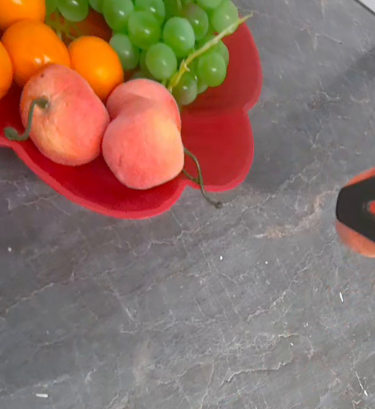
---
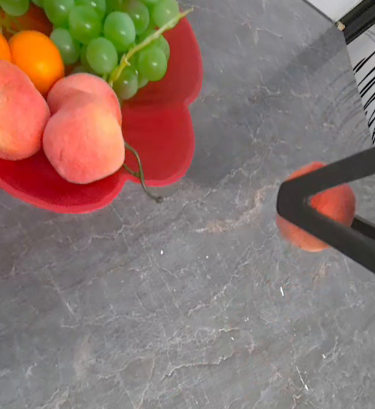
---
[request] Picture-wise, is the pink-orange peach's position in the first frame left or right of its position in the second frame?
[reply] right
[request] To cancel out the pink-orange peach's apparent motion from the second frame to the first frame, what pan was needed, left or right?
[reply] right
